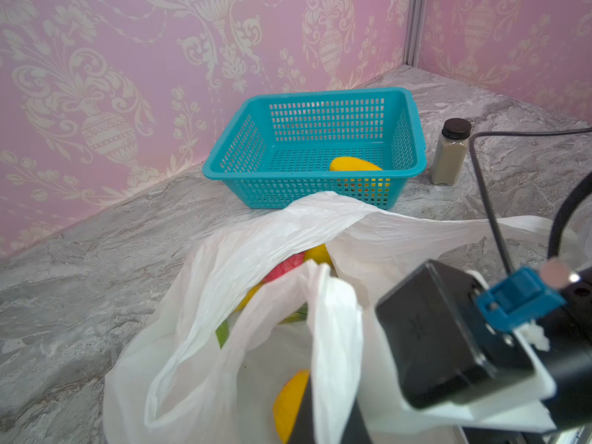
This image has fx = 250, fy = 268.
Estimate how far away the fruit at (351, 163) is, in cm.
45.8
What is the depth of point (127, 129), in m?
0.512
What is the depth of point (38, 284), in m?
0.430
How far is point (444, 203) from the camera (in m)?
0.450
